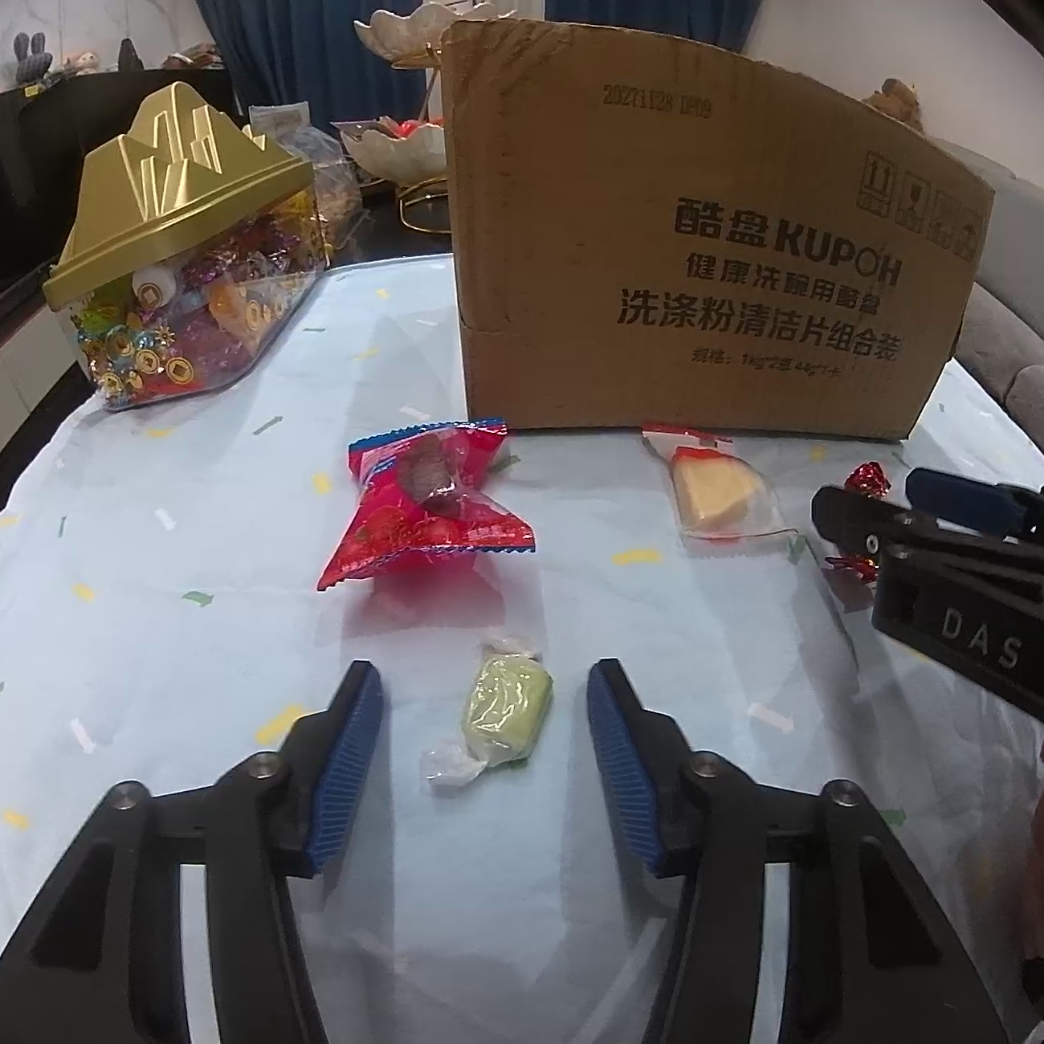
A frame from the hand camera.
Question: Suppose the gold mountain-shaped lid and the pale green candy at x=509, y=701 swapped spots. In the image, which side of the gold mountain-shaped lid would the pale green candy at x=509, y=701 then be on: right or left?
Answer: Left.

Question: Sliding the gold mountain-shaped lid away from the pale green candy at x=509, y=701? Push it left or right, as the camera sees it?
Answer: Left.

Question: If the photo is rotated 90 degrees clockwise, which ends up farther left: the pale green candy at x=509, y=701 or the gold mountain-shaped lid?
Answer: The pale green candy.

